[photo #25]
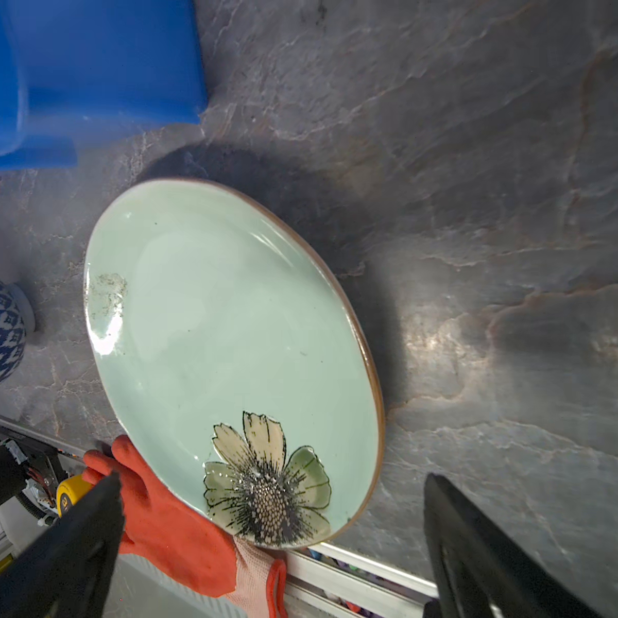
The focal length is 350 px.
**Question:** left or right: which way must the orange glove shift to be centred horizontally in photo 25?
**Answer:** right

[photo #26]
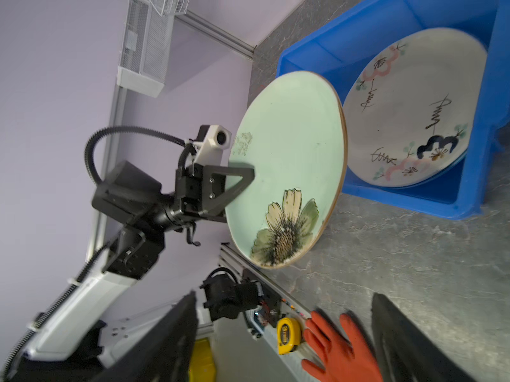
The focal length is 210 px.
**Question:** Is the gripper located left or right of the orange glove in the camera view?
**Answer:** left

